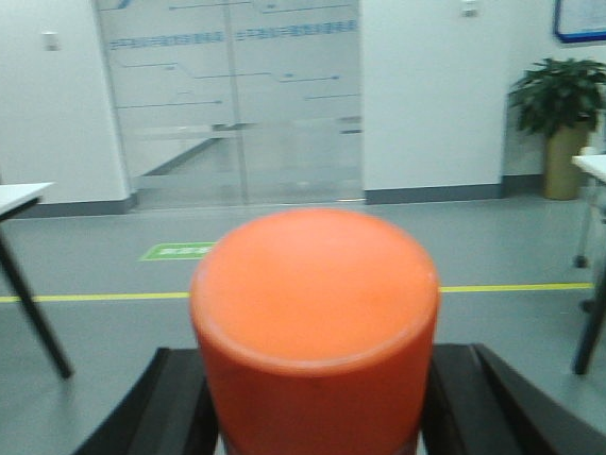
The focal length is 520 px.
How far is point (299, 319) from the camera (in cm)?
8.2
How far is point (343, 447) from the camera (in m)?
0.084
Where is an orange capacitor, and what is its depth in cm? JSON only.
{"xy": [314, 340], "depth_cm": 7.9}
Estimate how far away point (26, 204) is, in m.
1.659
